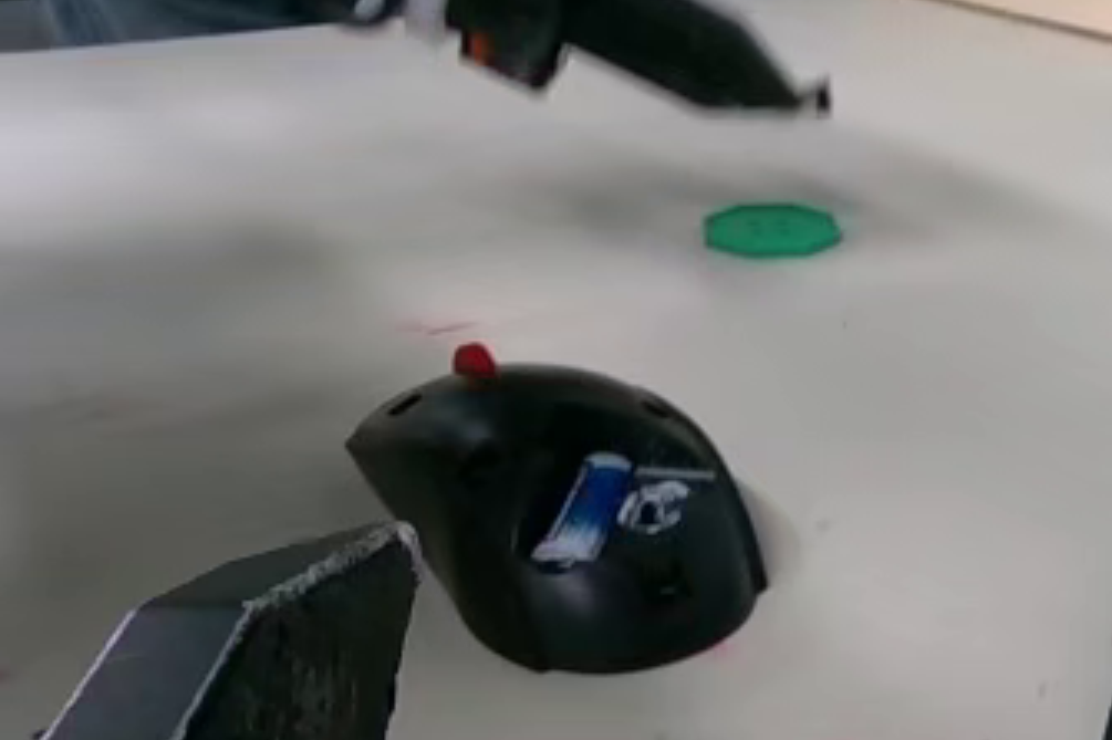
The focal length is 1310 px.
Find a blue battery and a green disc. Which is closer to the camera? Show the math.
Blue battery: at (602, 482), depth ≈ 24.9 cm
Green disc: at (751, 227), depth ≈ 43.5 cm
Depths: 24.9 < 43.5
Answer: blue battery
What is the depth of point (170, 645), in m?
0.070
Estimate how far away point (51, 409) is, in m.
0.331
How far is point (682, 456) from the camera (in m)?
0.258
